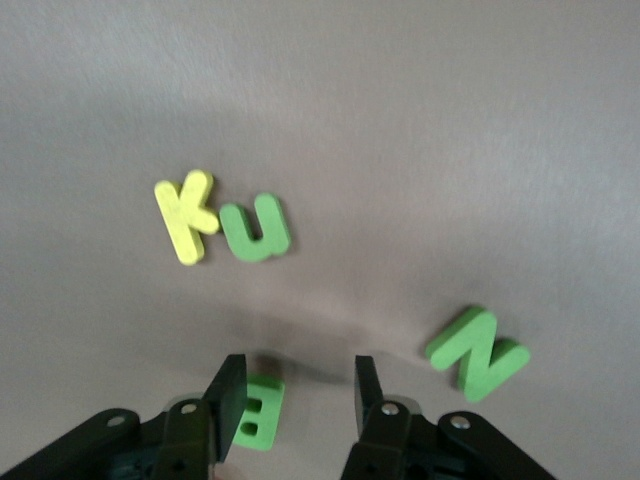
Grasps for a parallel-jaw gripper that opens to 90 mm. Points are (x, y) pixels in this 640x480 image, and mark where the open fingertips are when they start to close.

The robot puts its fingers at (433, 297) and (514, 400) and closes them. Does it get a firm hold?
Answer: Yes

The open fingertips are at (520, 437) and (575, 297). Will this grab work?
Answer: No

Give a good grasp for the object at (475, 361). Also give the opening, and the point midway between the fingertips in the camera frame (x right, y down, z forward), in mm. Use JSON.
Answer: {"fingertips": [[431, 307], [515, 391]], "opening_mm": 53, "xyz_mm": [63, 44, 160]}

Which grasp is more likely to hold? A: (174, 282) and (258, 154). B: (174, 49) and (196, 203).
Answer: A

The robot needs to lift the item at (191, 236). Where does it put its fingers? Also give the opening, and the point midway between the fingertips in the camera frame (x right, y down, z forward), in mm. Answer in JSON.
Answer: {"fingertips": [[217, 140], [237, 283]], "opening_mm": 58, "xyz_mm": [-38, -12, 155]}

